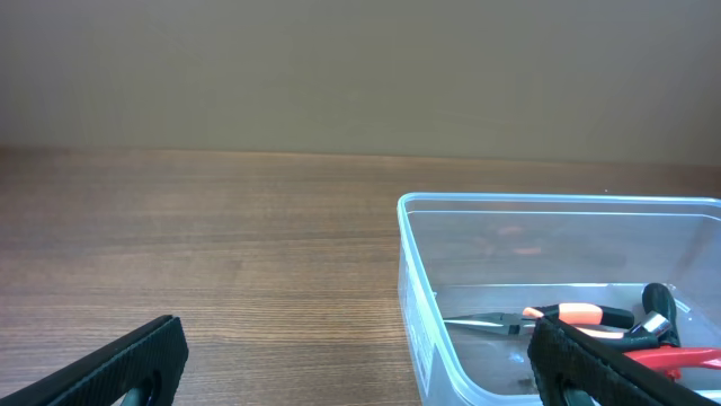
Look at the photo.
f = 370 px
Question: How far must you still advance to be level with the black-and-orange handle at column 575, row 314? (in centimeters) Just the number.
Answer: 17.1

Question: What left-right shift would put the TCP in line with the black-and-orange handle at column 575, row 314? (in centimeters) Just the number. Positive means right.
Answer: 18.6

